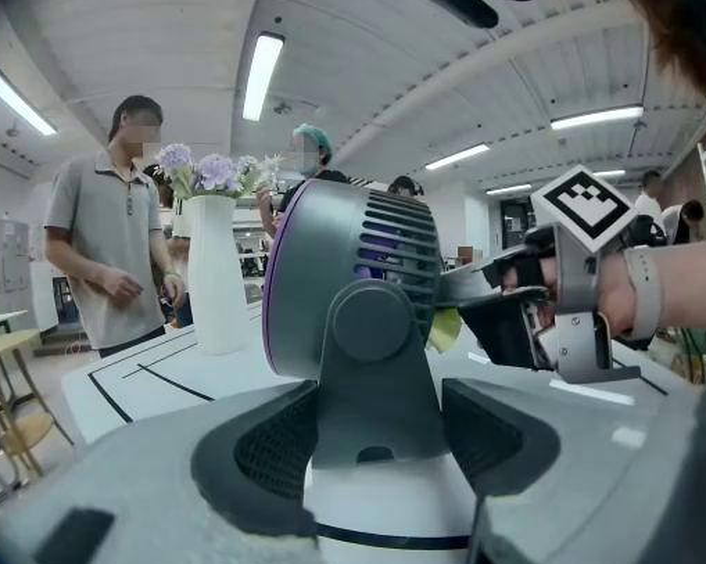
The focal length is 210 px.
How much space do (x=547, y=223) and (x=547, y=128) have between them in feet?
13.513

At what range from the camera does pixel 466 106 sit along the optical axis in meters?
2.027

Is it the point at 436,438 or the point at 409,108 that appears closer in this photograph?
the point at 436,438

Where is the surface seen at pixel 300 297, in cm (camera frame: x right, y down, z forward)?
(-2.3, 0.7, 9.2)

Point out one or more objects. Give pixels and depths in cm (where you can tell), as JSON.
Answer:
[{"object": "grey shirt", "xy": [113, 248]}, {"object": "tall white vase", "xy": [214, 283], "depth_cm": 29.1}]

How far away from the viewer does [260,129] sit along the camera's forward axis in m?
2.628

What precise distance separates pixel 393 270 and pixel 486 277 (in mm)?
90

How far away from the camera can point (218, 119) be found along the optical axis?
211.2cm

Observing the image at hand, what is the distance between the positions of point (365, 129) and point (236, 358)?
347.8 centimetres

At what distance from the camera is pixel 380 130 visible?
268.6cm

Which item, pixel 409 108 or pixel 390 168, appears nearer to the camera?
pixel 409 108

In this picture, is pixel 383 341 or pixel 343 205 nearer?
pixel 383 341

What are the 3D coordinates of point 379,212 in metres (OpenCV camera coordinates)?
(0.013, -0.036, 0.104)

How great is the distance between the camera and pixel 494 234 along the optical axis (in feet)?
15.808

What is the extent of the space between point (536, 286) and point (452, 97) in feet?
10.356

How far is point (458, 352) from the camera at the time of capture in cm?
25.5

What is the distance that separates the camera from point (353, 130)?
2897 millimetres

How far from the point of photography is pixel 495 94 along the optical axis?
1.685m
